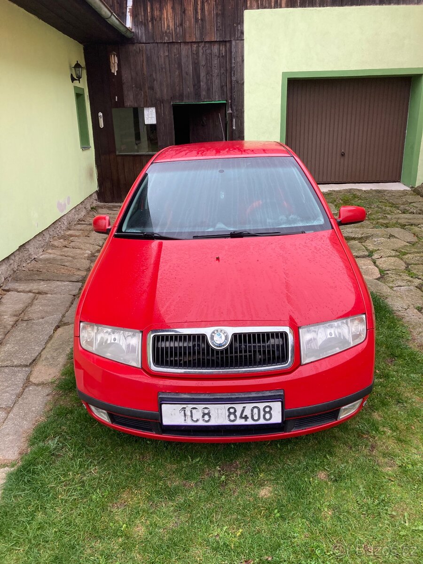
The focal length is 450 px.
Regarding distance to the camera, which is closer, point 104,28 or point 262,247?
point 262,247

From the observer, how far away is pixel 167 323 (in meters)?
2.12

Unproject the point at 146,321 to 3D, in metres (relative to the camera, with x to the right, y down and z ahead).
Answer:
(-0.32, 0.19, 2.16)

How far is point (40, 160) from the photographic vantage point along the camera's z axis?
634cm

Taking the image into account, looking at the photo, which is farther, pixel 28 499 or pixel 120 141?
pixel 120 141

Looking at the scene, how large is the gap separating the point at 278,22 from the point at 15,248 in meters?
6.70

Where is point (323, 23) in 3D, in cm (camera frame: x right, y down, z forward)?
(214, -496, 855)

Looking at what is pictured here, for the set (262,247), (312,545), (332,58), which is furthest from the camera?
(332,58)

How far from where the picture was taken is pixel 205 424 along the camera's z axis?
6.75ft

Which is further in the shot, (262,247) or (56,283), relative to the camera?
(56,283)

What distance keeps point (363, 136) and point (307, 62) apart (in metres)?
2.01

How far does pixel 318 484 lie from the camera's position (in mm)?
2201

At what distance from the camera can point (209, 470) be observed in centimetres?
233

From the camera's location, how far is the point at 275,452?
7.97ft

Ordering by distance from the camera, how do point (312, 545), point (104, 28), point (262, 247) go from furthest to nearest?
point (104, 28) → point (262, 247) → point (312, 545)

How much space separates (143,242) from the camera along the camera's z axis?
2807 millimetres

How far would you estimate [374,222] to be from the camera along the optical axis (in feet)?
23.7

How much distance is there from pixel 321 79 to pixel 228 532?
30.6ft

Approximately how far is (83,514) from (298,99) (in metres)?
9.21

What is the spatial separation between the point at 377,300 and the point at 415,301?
40 cm

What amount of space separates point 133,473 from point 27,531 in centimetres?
54

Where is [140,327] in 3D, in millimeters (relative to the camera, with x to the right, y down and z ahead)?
(-344, 219, 2152)

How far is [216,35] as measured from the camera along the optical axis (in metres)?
8.59
